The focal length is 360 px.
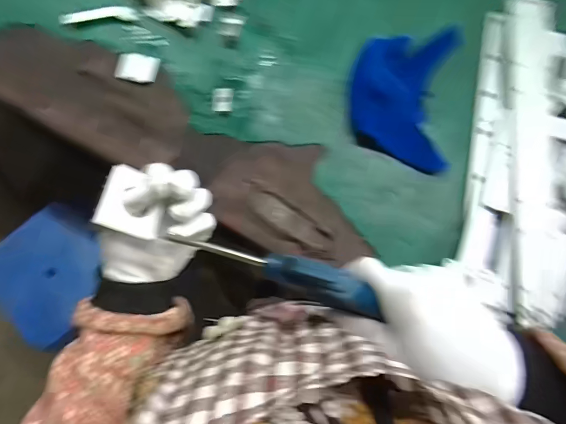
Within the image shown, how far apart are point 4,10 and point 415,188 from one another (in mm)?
672

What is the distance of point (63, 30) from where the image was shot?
553 mm

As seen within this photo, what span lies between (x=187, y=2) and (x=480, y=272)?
22.65 inches

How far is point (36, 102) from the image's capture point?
1.886ft

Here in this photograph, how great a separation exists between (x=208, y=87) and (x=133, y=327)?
14.69 inches

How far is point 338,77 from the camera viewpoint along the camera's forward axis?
21.61 inches

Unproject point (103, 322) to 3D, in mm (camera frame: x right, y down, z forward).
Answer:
(-159, 98, 320)

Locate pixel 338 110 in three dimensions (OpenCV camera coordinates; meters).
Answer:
(0.083, -0.152, 0.542)

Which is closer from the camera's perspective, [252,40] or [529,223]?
[529,223]

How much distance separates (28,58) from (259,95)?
14.13 inches

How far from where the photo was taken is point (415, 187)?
1.731 feet

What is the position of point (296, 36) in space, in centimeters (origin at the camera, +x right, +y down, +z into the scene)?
(2.1, -27.1, 55.9)

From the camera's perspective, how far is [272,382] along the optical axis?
7.94 inches

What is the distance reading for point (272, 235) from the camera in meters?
0.531

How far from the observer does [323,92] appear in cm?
55.1

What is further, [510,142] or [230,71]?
[230,71]

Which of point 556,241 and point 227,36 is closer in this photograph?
point 556,241

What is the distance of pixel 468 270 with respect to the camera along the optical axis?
48.8 centimetres

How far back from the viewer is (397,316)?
9.33 inches

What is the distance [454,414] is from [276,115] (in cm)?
45.1

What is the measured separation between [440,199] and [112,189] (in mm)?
427
